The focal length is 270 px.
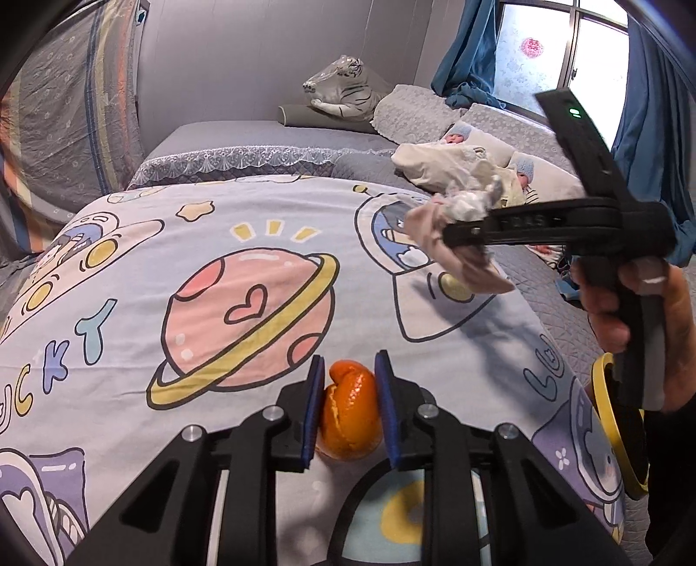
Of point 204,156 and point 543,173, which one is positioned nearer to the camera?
point 543,173

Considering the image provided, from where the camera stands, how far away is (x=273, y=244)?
27.7 centimetres

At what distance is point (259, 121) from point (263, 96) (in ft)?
0.740

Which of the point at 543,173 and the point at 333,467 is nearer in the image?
the point at 333,467

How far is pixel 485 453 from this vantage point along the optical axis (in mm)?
62

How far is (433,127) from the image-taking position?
1.310 metres

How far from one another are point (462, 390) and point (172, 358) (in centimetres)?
22.2

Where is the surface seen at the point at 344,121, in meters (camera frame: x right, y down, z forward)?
(-0.028, -1.249, 1.626)

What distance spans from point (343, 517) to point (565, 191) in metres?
1.085

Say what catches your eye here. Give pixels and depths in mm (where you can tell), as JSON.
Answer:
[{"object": "cartoon bedsheet", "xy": [130, 304], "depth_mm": 180}, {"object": "yellow-rimmed round container", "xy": [609, 426]}, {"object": "plush tiger", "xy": [343, 87], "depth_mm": 1498}, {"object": "orange peel", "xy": [350, 409], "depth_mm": 96}]

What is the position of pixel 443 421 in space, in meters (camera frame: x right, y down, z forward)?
(0.029, 0.038, 0.072)

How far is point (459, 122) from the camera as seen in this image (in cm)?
108.6

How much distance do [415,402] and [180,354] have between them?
0.548 ft

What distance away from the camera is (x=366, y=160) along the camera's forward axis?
1042 mm

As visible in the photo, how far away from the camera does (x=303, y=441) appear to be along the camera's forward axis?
0.070 meters

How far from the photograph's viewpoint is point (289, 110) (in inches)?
59.06

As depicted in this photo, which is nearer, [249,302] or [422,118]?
[249,302]

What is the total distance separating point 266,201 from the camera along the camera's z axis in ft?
1.082
